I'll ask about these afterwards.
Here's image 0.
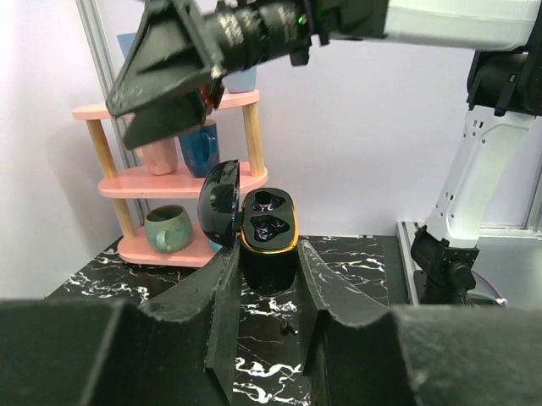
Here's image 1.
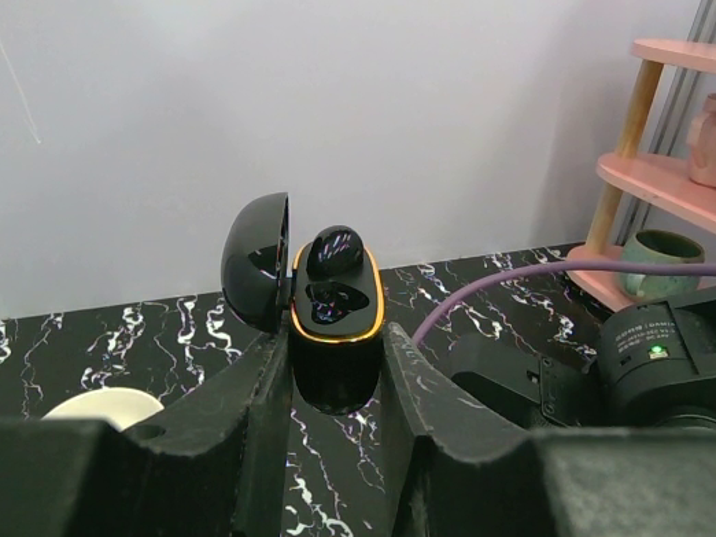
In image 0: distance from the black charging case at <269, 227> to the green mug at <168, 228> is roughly sixty-three centimetres
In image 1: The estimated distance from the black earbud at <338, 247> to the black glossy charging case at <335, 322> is three centimetres.
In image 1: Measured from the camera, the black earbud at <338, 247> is fifteen centimetres away.
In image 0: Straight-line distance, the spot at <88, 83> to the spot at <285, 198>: eighty-six centimetres.
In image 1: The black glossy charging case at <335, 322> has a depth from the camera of thirteen centimetres.
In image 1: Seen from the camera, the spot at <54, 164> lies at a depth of sixty-one centimetres.
